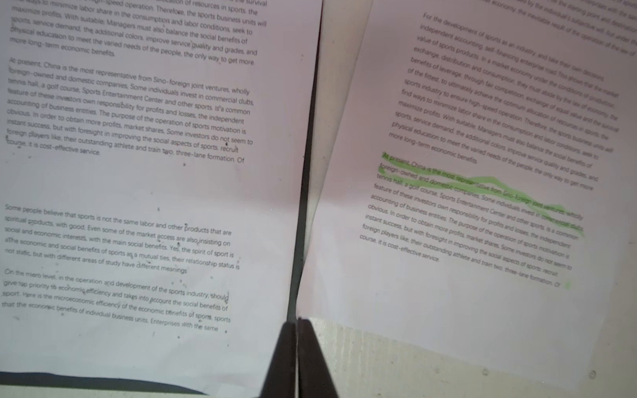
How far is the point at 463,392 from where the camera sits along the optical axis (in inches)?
7.94

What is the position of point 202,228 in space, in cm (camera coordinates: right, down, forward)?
(-7.5, 1.7, 16.3)

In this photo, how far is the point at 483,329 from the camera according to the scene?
0.197 meters

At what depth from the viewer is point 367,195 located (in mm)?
175

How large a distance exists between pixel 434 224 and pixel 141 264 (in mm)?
192

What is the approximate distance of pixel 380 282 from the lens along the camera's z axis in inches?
7.22

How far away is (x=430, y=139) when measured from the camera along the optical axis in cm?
17.6

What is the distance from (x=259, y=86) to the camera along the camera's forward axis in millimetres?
157

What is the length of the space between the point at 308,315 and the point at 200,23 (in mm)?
186

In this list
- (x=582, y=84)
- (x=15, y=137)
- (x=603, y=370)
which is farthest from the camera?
(x=603, y=370)

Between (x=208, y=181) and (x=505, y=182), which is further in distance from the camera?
(x=505, y=182)

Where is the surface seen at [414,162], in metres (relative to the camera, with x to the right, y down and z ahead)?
(0.061, -0.022, 0.176)

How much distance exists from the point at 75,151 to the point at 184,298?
0.359 ft

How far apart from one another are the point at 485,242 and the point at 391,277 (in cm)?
6.6

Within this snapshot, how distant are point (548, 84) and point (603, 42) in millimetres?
41

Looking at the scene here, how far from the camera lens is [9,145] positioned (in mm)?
142

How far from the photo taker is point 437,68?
0.560ft

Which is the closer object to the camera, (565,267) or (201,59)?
(201,59)

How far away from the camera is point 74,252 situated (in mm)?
154

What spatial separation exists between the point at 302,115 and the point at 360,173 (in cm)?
5.1

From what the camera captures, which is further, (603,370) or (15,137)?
(603,370)

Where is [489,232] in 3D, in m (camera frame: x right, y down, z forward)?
(0.112, 0.020, 0.188)

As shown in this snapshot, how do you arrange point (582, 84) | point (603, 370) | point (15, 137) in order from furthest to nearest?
point (603, 370) > point (582, 84) > point (15, 137)
